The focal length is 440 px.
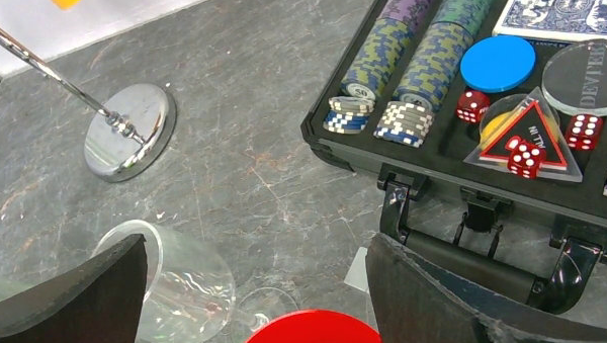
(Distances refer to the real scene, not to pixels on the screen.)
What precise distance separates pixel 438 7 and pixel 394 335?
34.9cm

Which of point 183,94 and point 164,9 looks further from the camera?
point 164,9

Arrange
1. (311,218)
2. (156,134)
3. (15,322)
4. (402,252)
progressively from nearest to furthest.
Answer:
1. (15,322)
2. (402,252)
3. (311,218)
4. (156,134)

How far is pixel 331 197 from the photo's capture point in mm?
411

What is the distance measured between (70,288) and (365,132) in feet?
0.998

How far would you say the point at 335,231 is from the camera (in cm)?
39.4

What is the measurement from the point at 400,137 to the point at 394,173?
28mm

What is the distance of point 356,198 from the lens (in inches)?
15.81

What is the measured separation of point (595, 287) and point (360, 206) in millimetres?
175

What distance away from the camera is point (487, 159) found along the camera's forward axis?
32.1cm

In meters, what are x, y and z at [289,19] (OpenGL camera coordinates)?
(-0.018, 0.189, -0.555)

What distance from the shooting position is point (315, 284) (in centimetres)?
37.7

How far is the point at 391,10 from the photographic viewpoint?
400 millimetres

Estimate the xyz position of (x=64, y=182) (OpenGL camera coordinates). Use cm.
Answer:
(-33.9, -1.5, -58.9)

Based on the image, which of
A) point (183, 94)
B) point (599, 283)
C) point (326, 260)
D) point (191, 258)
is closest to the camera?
point (191, 258)

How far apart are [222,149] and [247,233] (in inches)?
4.58

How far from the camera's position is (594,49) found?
1.048ft

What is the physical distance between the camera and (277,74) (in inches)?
20.41

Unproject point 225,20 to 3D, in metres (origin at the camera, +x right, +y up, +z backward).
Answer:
(-0.110, 0.210, -0.611)

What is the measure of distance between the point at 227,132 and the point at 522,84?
301 millimetres

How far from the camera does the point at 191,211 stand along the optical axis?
1.542ft

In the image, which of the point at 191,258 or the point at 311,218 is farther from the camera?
the point at 311,218

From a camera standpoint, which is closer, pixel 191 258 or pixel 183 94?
pixel 191 258
